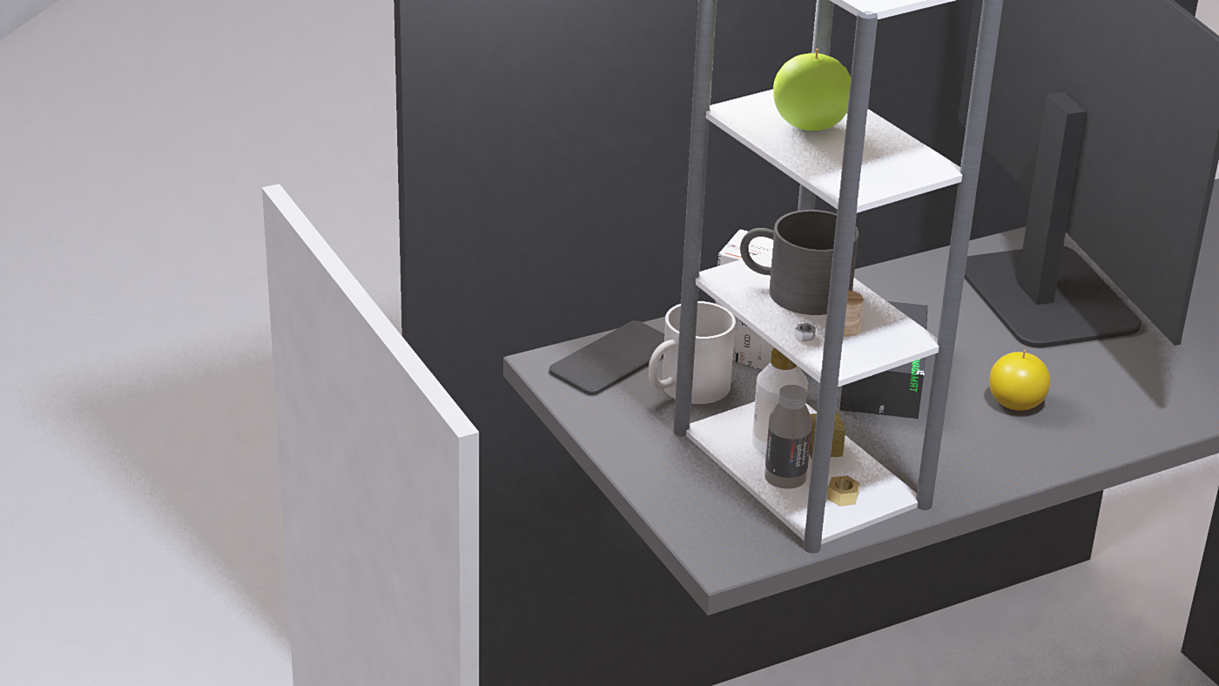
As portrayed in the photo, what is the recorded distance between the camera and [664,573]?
333.3 cm

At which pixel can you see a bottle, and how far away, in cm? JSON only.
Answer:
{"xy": [789, 439], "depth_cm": 233.4}

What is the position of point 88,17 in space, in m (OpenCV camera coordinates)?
(-1.388, -0.866, 5.684)

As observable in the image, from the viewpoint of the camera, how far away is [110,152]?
503.9cm

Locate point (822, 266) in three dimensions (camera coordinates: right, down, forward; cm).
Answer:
(22.6, -8.1, 226.1)

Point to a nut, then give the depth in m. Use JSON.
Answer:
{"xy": [843, 490], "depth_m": 2.342}

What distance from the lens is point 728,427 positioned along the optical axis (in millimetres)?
2467

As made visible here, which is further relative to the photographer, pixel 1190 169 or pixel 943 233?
pixel 943 233

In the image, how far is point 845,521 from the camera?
2322mm

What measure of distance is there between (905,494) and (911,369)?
180 millimetres

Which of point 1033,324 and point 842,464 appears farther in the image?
point 1033,324

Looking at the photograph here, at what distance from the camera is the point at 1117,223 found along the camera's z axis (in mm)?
2544

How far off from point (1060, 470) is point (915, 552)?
1.185 m

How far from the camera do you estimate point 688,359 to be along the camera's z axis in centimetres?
240.6

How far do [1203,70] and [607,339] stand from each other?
0.772 metres

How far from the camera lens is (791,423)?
2.327 metres

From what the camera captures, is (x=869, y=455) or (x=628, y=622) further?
(x=628, y=622)

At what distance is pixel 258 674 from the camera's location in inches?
138.13

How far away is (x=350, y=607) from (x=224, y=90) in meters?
3.165
